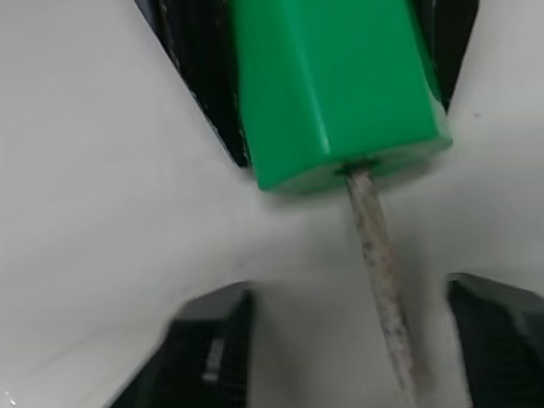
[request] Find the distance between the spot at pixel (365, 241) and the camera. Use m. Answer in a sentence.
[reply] The z-distance from the camera to the spot at pixel (365, 241) is 0.095 m.
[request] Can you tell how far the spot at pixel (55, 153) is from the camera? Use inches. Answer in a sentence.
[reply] The camera sees the spot at pixel (55, 153) at a depth of 4.2 in.
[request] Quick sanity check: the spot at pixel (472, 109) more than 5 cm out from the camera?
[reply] yes
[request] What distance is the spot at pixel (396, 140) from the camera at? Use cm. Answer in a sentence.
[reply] From the viewpoint of this photo, the spot at pixel (396, 140) is 8.2 cm away.
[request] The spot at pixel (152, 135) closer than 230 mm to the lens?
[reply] yes
